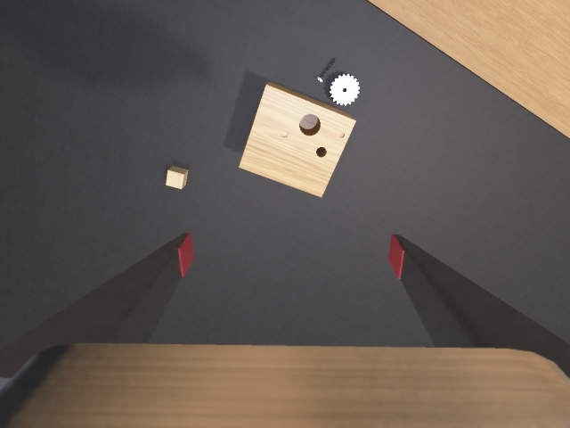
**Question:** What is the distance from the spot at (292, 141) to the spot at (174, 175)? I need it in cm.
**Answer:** 18 cm

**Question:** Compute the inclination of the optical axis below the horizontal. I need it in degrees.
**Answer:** 66°

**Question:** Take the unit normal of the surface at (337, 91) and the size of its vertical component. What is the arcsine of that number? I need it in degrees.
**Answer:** 88°

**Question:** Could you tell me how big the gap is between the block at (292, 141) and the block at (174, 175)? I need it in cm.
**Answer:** 9 cm

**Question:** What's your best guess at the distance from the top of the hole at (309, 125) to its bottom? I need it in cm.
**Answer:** 5 cm

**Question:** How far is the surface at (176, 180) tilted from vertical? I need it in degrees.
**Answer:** 90°

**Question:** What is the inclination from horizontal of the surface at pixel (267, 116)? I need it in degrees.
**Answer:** 0°

